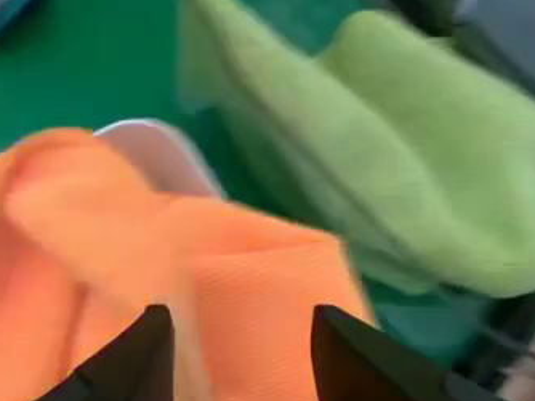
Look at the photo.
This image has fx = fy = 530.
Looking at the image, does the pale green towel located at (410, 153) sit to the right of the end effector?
Yes.
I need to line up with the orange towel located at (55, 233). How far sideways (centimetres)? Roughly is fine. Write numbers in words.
Left by five centimetres.
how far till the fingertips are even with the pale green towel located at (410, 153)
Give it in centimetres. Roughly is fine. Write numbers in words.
Fifteen centimetres.
